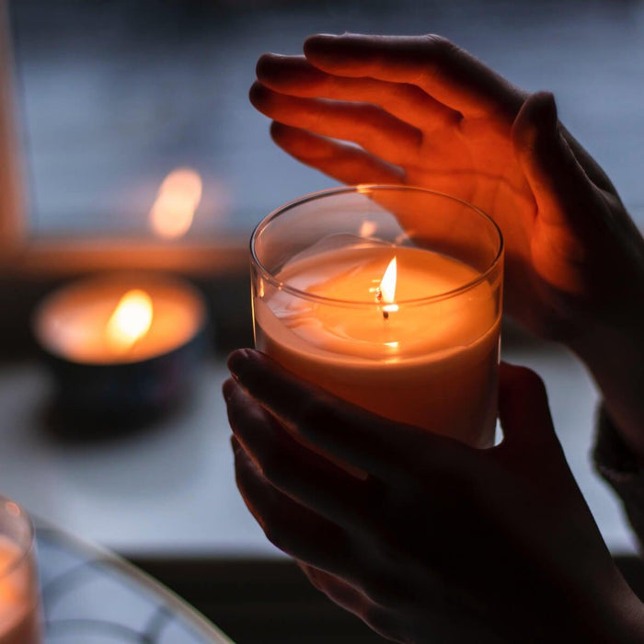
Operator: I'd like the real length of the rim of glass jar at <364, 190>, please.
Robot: about 8.0 cm
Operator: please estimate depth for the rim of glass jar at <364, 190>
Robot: about 46.0 cm
